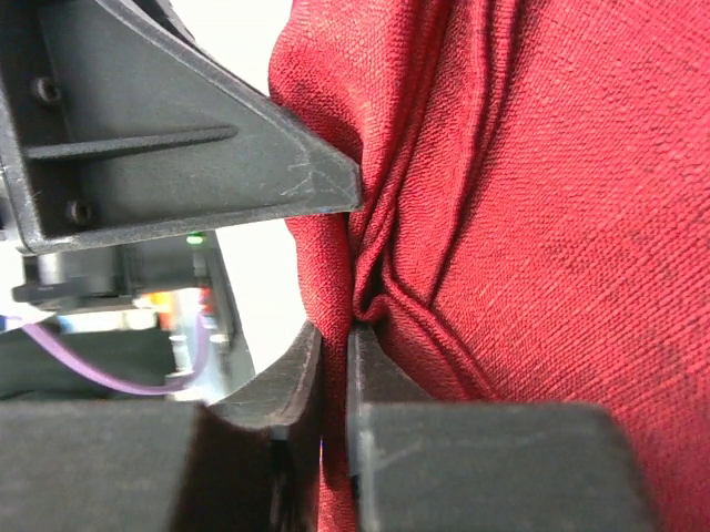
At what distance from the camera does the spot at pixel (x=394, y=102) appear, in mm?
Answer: Somewhere near 99 mm.
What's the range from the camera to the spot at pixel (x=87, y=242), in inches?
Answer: The camera is 4.4 in from the spot at pixel (x=87, y=242).
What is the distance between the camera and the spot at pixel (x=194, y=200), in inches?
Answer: Estimated at 4.7 in.
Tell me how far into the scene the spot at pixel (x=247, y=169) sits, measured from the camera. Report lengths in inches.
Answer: Maybe 4.6 in.
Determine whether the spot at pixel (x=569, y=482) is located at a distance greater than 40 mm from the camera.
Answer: No
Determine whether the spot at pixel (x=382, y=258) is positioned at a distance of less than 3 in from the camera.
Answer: No
